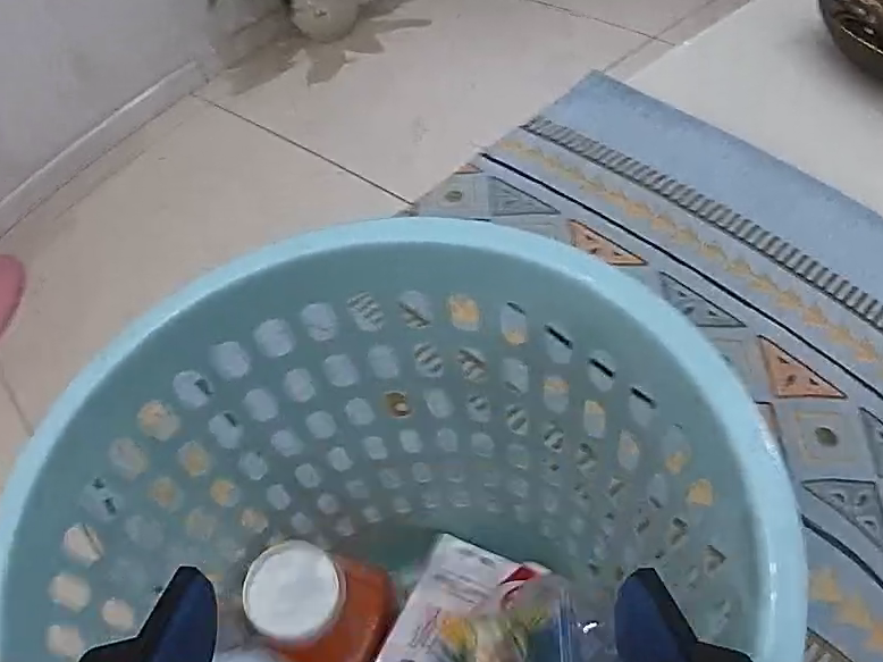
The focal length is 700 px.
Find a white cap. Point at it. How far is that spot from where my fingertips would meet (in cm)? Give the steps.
Where the fingertips would meet: at (428, 605), depth ≈ 12.9 cm
White cap: at (294, 593), depth ≈ 33.0 cm
Ahead = object depth - fingertip depth = 33.0 - 12.9 = 20.1 cm
Right of the fingertips ≈ -6.4 cm
Down from the fingertips ≈ 5.2 cm
Straight-line distance = √(ahead² + right² + down²) = √(20.1² + (-6.4)² + 5.2²) = 21.7 cm
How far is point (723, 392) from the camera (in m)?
0.197
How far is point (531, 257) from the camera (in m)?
0.239
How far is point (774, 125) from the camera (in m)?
0.621
